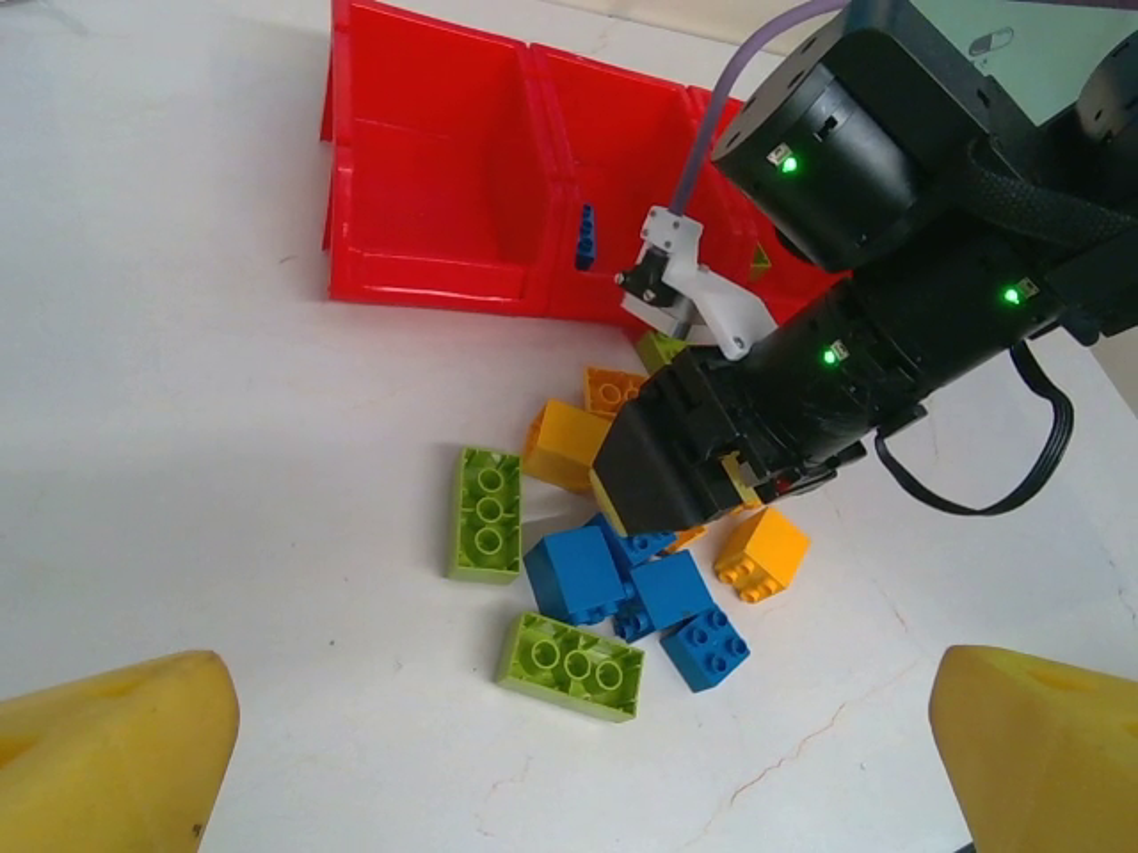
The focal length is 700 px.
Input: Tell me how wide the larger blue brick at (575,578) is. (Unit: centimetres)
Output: 4.2 centimetres
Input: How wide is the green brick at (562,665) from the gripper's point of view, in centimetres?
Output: 3.4 centimetres
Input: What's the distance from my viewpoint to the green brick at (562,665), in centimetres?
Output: 31.5 centimetres
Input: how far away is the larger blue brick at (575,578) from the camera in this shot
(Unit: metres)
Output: 0.328 metres
